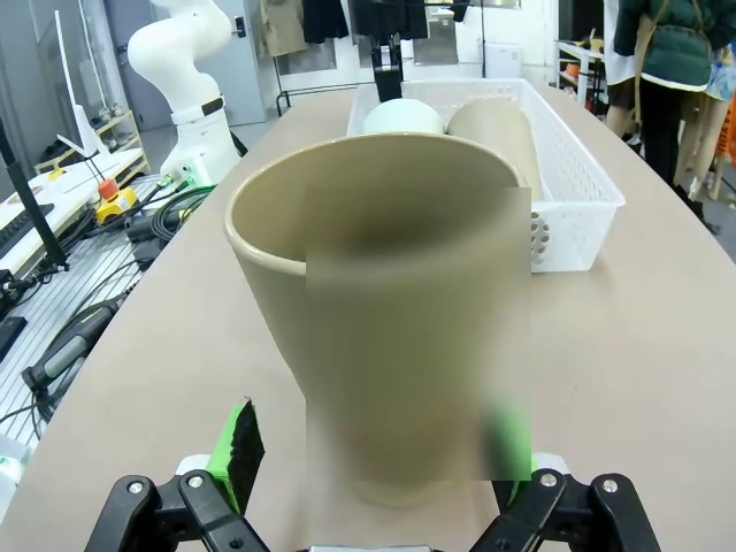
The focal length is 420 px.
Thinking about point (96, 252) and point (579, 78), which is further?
point (579, 78)

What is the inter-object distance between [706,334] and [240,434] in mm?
323

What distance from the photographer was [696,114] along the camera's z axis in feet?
4.78

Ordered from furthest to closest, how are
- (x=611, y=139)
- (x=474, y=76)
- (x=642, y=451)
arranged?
(x=474, y=76), (x=611, y=139), (x=642, y=451)

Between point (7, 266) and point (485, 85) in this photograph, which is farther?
point (7, 266)

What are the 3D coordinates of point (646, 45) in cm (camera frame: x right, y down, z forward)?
(113.5, -101.2, 123.2)

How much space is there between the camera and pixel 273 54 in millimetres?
3273

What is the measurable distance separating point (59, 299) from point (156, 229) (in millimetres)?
235

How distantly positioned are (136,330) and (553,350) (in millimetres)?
327

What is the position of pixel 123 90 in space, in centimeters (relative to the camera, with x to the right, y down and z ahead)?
(-275.3, -225.0, 372.1)

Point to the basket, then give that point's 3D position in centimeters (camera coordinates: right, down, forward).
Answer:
[572,184], at (18.3, -9.7, 34.2)

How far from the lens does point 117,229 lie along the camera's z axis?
0.77 metres

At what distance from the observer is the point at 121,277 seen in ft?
2.12

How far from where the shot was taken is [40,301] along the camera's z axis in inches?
24.44

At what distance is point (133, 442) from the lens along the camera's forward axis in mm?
233

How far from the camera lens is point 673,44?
1.11 meters

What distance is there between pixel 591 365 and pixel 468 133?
217 millimetres

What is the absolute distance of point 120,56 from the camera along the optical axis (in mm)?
3464
